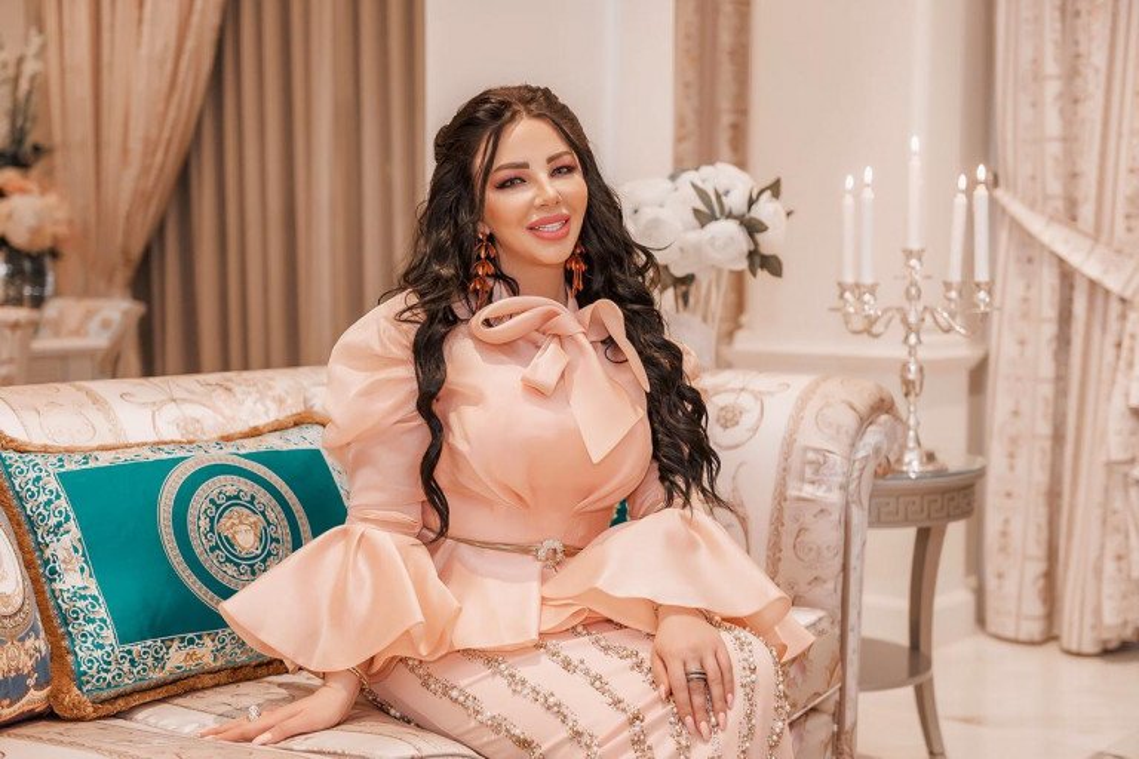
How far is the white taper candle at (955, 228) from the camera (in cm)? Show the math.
Edges: (961, 174), (954, 284)
Real span ≈ 22.4 cm
Apparent span = sqrt((961 - 954)^2 + (284 - 174)^2) = 110 px
Focal length ≈ 1330 px
Depth = focal length * real span / apparent span = 1330 * 22.4 / 110 = 270.8 cm
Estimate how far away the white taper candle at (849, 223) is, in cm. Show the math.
Edges: (848, 175), (848, 285)
Real span ≈ 22.3 cm
Apparent span = 285 - 175 = 110 px
Depth = focal length * real span / apparent span = 1330 * 22.3 / 110 = 269.6 cm
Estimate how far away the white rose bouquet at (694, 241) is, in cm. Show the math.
Edges: (626, 226), (781, 182)
Real span ≈ 32.8 cm
Apparent span = sqrt((781 - 626)^2 + (226 - 182)^2) = 161 px
Depth = focal length * real span / apparent span = 1330 * 32.8 / 161 = 271.0 cm
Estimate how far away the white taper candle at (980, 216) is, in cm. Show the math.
Edges: (980, 164), (982, 283)
Real span ≈ 23.9 cm
Apparent span = sqrt((982 - 980)^2 + (283 - 164)^2) = 119 px
Depth = focal length * real span / apparent span = 1330 * 23.9 / 119 = 267.1 cm
